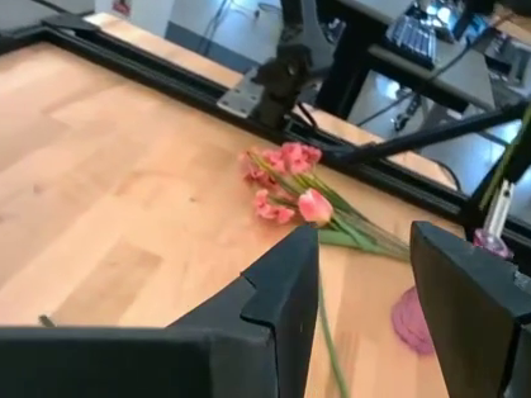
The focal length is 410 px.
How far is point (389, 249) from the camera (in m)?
0.571
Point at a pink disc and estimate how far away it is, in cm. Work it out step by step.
Position in the image: (412, 320)
Edges: (400, 296), (418, 354)
Apparent size = √((418 - 400)² + (354 - 296)²) = 61 px
Real size ≈ 6.5 cm
Distance from the camera = focal length · real size / apparent size = 410 · 6.5 / 61 = 43.7 cm
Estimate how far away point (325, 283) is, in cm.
47.9
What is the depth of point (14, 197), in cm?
40.8
